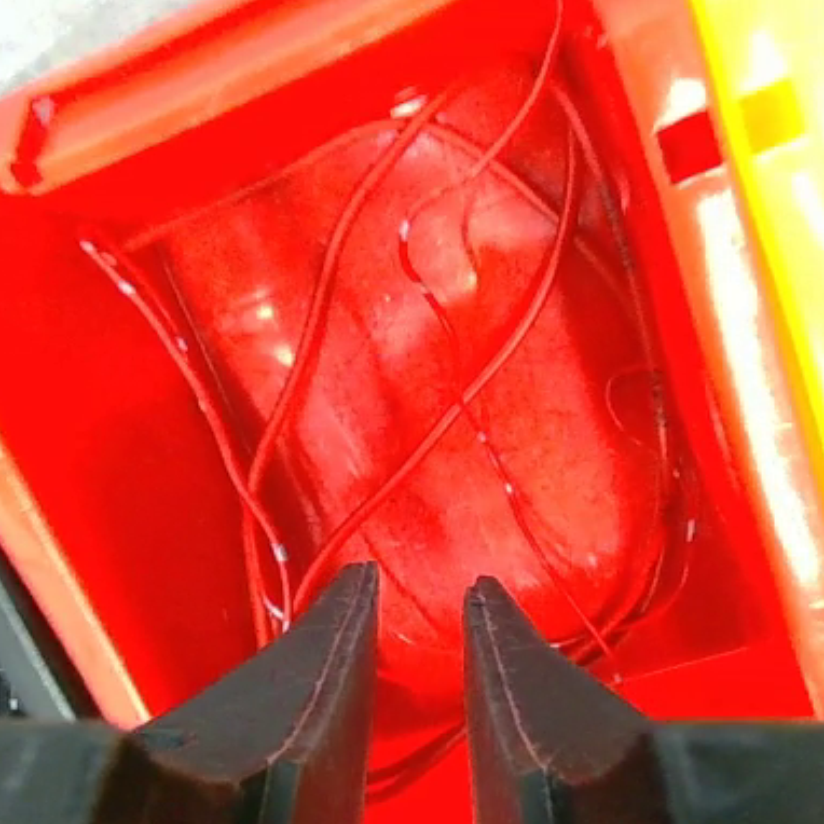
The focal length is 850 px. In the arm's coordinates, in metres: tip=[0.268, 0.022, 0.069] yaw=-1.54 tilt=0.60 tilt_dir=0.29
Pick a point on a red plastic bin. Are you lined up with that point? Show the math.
Red plastic bin: pixel (339, 221)
Spot straight below the gripper: (458, 505)
Offset right in the image ≈ -0.026 m
Offset up in the image ≈ 0.064 m
Image right, in the arm's axes = (cos(yaw), sin(yaw)) = (cos(-1.54), sin(-1.54)) = (0.031, -1.000)
Image up, in the arm's axes = (-sin(yaw), cos(yaw)) = (1.000, 0.031)
Move = offset right * image right + offset up * image up = -0.026 * (0.031, -1.000) + 0.064 * (1.000, 0.031) = (0.063, 0.028) m
Target = tip + move = (0.268, 0.022) + (0.063, 0.028) = (0.331, 0.050) m
Distance to move = sqrt(0.063^2 + 0.028^2) = 0.069 m
Lined up (within 0.02 m)? 0.069 >= 0.02, so no
